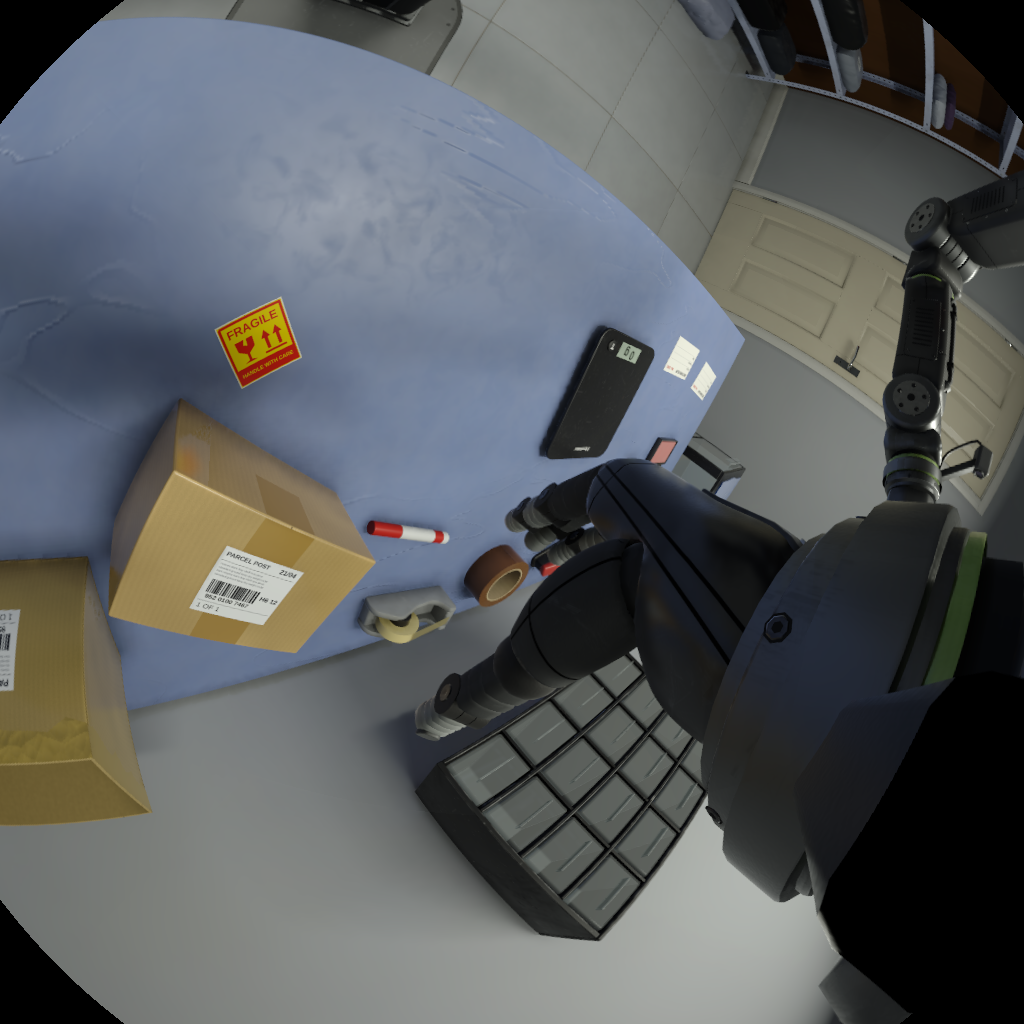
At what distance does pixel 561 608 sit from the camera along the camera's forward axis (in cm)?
7.9

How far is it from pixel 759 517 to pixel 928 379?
1.300 ft

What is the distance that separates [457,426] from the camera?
44.6cm

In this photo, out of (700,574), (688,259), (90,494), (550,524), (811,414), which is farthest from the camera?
(688,259)

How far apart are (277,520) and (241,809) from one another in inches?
17.78

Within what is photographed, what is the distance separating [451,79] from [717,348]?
103.0 centimetres

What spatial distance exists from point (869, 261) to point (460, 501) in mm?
2305

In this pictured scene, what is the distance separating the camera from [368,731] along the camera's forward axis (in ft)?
1.669

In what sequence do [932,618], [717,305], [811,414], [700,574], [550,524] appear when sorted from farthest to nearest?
[811,414] > [717,305] > [550,524] > [700,574] > [932,618]

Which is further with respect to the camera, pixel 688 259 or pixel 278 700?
pixel 688 259

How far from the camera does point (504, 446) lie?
20.70 inches

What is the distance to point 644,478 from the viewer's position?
0.093 metres

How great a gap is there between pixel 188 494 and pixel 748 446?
2.177 m

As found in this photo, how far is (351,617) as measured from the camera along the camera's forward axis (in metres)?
0.544

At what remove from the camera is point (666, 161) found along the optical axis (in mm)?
1113

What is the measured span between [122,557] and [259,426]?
164 millimetres

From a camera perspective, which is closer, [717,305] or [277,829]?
[277,829]

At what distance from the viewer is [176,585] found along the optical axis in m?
0.199

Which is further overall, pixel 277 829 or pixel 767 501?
pixel 767 501

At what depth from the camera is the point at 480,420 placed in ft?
1.522

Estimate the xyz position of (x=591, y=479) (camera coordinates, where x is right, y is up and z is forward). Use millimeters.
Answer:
(26, 11, 123)

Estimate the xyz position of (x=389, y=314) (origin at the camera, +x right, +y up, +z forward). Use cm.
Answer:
(-10.9, 17.5, 30.1)

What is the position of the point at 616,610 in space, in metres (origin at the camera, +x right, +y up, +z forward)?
(0.021, -0.019, 0.073)
